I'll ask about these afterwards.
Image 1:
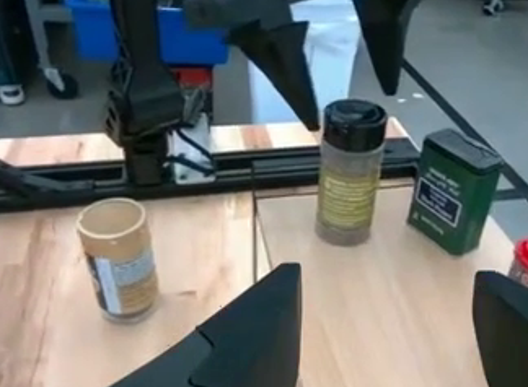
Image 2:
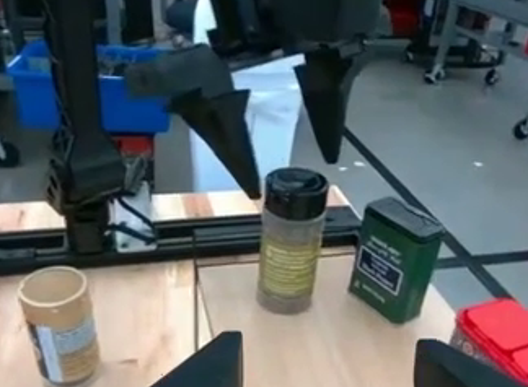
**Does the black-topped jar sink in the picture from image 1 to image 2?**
Yes

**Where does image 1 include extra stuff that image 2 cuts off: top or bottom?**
Bottom

